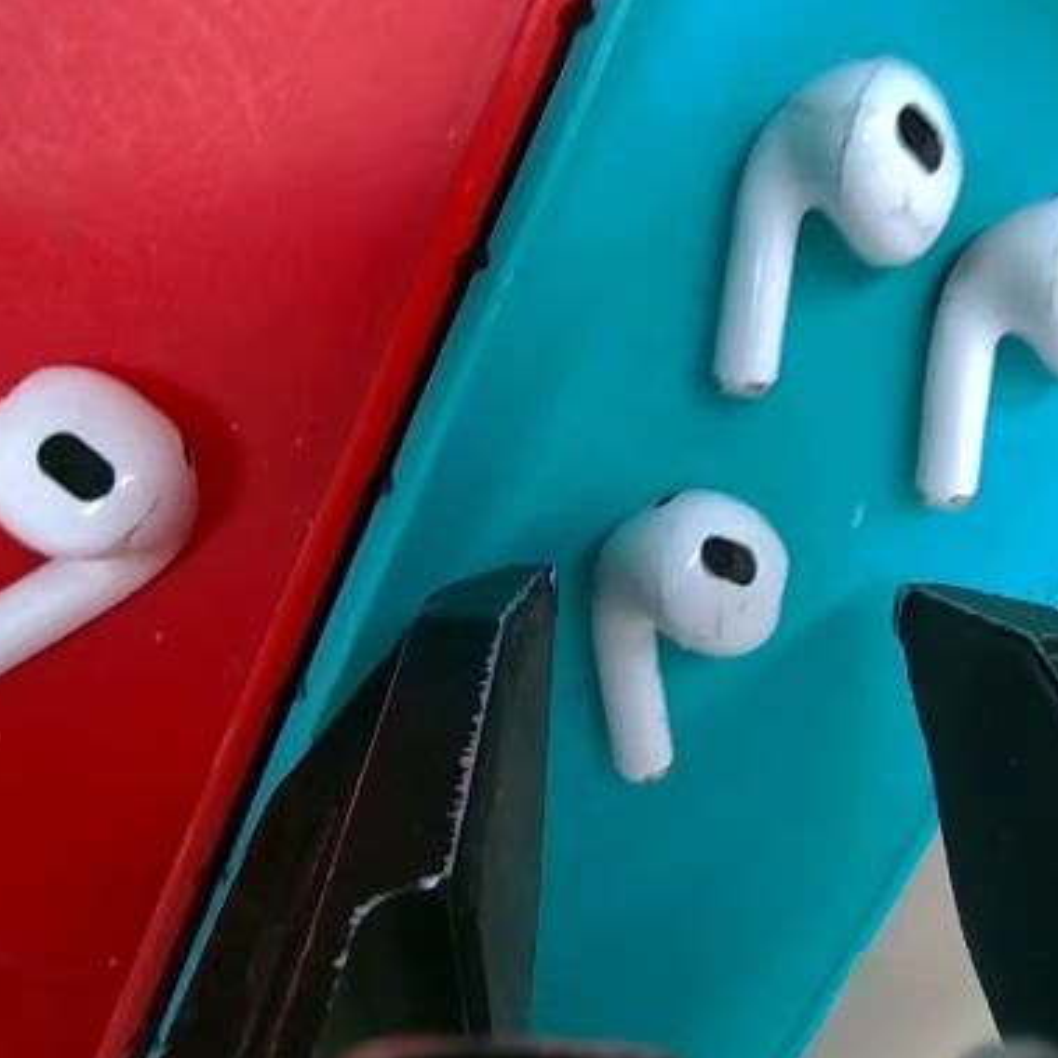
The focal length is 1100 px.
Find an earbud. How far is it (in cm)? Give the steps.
Location: (676, 595)
Endpoints: (600, 703), (751, 506)
Size in pixels = sqrt((751 - 600)^2 + (703 - 506)^2) = 248 px
Actual size ≈ 2.3 cm
Depth = focal length * actual size / size in pixels = 1100 * 2.3 / 248 = 10.2 cm
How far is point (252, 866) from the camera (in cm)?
6.4
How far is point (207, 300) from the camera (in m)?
0.09
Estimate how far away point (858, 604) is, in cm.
10.8
